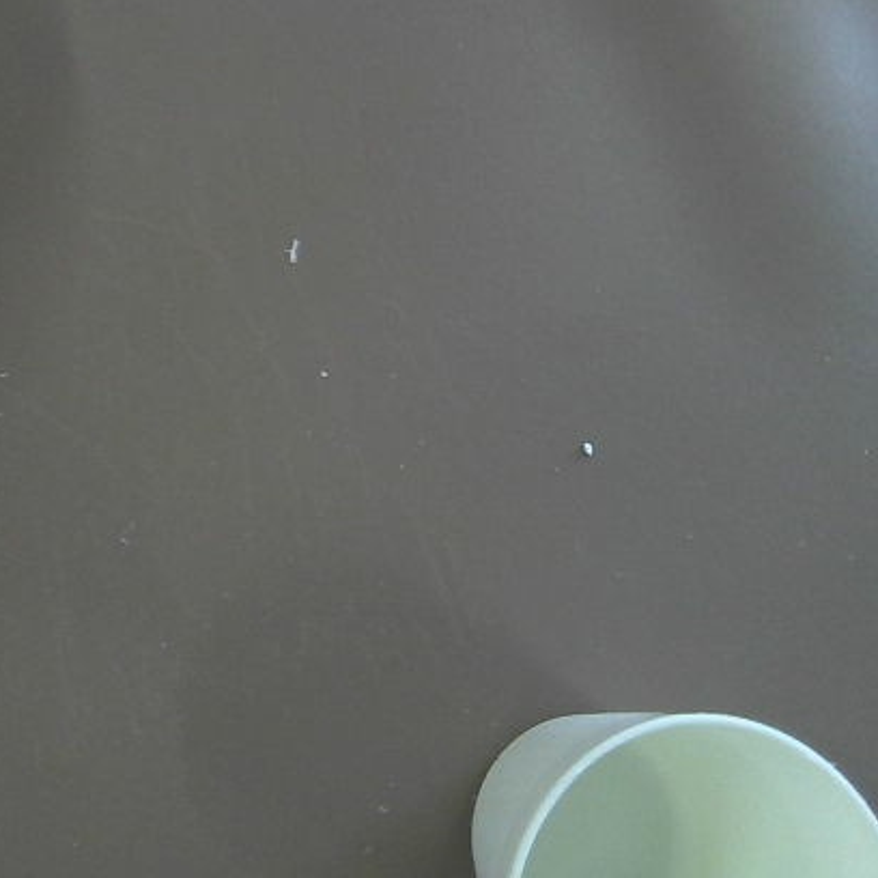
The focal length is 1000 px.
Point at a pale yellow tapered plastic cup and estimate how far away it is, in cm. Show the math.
Position in the image: (689, 812)
Endpoints: (478, 795), (859, 795)
Span in pixels = 859 - 478 = 381 px
Actual span ≈ 8.2 cm
Depth = focal length · actual span / span in pixels = 1000 · 8.2 / 381 = 21.5 cm
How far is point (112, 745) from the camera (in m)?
0.239
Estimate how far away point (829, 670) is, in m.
0.258
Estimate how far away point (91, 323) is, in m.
0.262
